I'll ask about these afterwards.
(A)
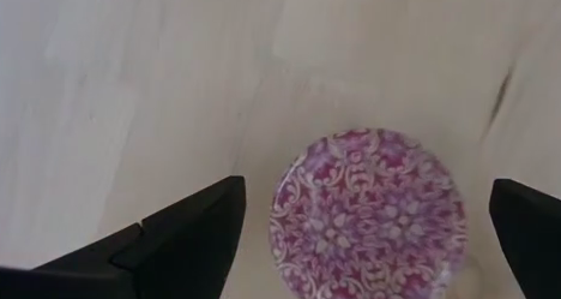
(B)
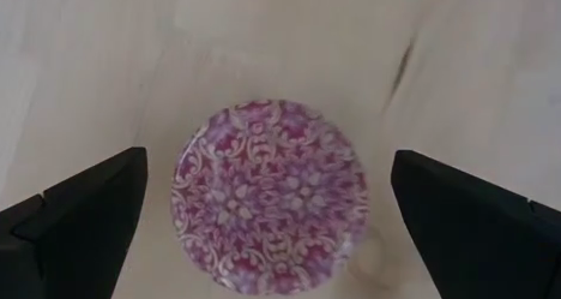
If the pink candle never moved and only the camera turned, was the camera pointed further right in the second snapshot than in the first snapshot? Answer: yes
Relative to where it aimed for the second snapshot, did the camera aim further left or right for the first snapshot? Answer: left
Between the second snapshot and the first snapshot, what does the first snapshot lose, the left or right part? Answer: right
